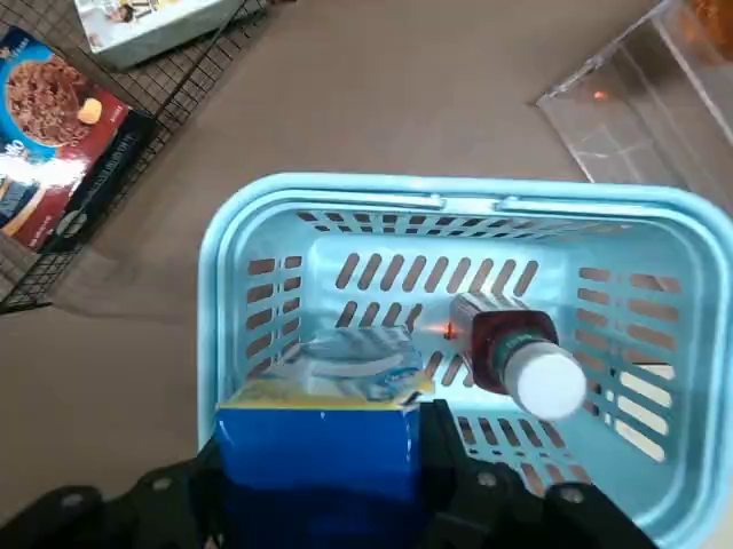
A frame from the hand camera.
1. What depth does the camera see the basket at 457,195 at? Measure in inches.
Maybe 10.1 inches.
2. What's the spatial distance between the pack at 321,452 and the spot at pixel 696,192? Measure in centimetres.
I'd say 46.5 centimetres.
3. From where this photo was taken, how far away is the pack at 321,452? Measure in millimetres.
Depth: 112 millimetres.
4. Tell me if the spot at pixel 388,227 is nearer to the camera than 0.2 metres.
No.
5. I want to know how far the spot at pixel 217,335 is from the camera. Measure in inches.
Maybe 10.5 inches.
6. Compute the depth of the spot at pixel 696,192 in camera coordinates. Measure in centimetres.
Maybe 41.9 centimetres.
